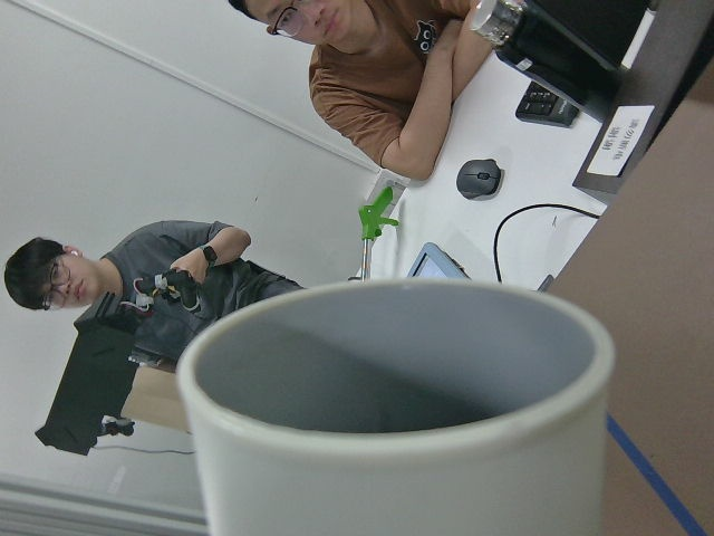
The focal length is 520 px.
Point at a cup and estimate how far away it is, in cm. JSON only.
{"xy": [405, 407], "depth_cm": 14.8}
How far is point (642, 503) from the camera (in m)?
0.371
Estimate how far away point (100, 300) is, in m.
1.182
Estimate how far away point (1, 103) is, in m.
2.030
